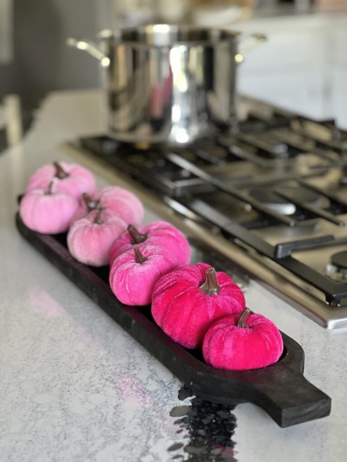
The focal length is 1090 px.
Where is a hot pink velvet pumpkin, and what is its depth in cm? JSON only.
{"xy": [194, 302], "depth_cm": 129.4}
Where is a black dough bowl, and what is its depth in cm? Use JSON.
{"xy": [189, 363], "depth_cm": 127.0}
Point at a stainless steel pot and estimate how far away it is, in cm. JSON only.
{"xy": [168, 80], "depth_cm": 189.4}
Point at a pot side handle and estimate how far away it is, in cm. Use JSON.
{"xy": [89, 49], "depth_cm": 200.8}
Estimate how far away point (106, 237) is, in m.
1.466
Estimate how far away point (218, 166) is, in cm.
193.5
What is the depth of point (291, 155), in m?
1.990
